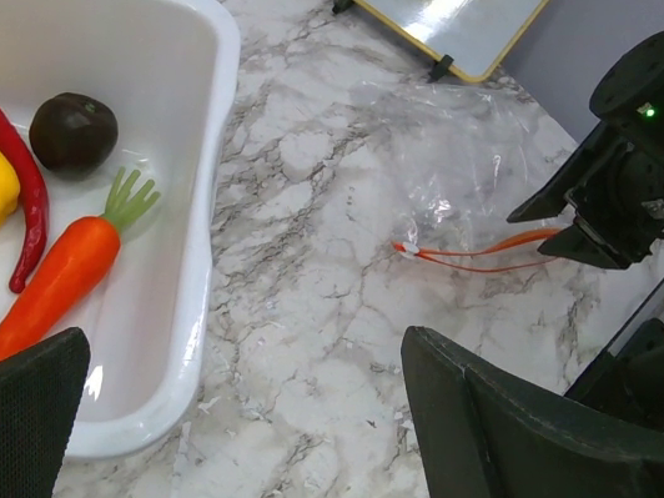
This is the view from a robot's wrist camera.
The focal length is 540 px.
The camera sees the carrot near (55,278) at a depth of 34 cm.
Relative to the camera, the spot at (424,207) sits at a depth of 57 cm.
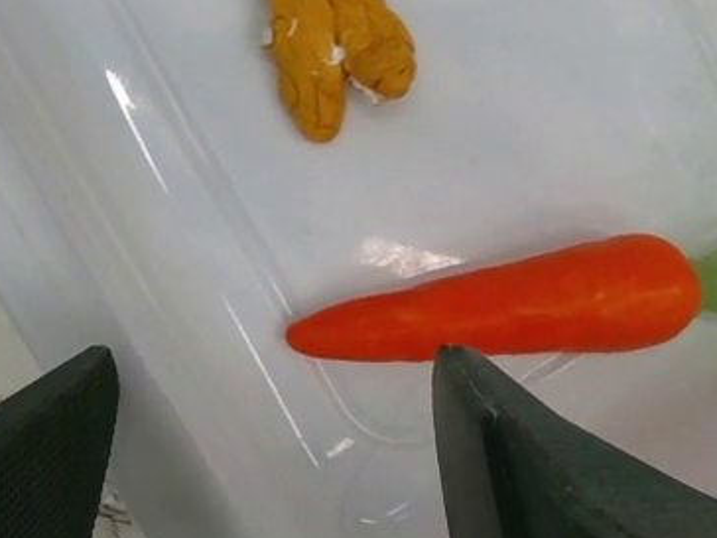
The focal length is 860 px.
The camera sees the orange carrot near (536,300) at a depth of 29 cm.
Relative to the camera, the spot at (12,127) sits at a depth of 15 cm.
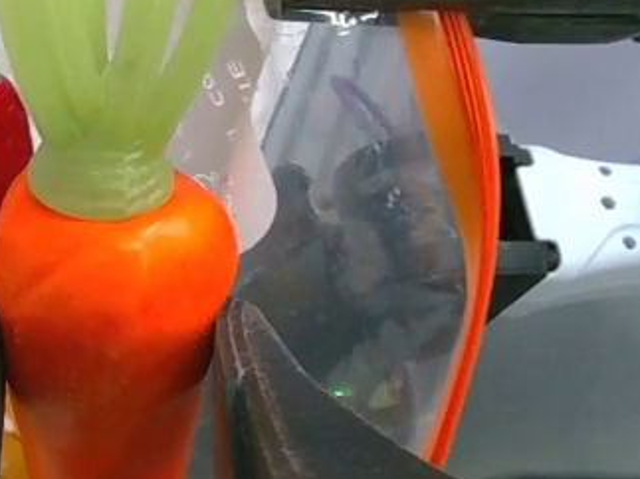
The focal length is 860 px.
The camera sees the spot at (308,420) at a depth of 9 cm.
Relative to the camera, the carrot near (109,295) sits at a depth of 12 cm.
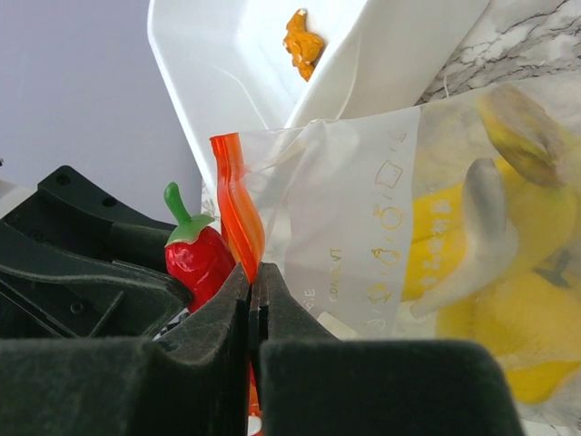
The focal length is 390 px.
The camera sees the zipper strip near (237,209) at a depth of 14 cm.
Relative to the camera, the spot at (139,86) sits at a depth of 73 cm.
